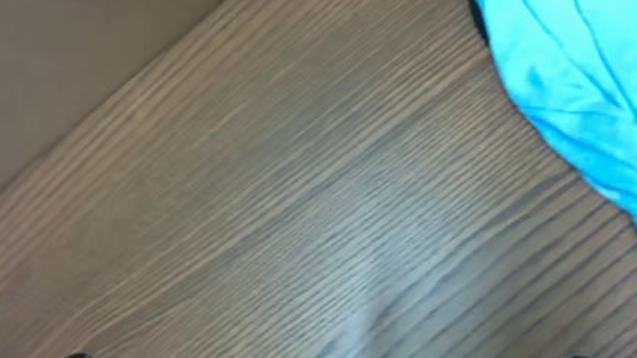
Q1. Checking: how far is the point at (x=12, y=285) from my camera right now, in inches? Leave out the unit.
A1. 14.7

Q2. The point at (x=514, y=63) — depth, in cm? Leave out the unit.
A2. 29.4

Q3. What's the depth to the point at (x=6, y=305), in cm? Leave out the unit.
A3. 37.2

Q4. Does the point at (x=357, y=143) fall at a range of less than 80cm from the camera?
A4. Yes

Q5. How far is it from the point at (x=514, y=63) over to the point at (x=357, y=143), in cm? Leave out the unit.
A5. 10.9

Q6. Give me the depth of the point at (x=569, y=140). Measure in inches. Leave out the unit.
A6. 11.1

